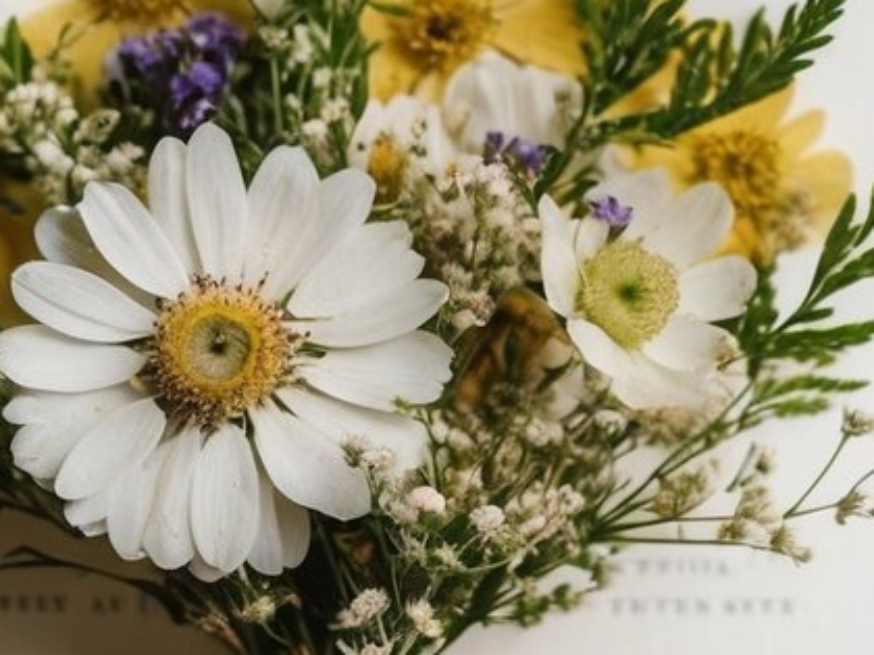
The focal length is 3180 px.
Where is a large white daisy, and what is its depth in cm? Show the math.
Position in the image: (219, 354)
Endpoints: (42, 481), (400, 223)
Size in pixels = sqrt((400 - 42)**2 + (481 - 223)**2) = 441 px
Actual size ~ 4.8 cm
Distance = focal length * actual size / size in pixels = 3180 * 4.8 / 441 = 34.6 cm
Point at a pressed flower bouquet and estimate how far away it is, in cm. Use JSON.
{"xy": [348, 319], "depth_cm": 34.6}
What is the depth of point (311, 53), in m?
0.359
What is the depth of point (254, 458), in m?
0.347
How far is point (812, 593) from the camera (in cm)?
38.5
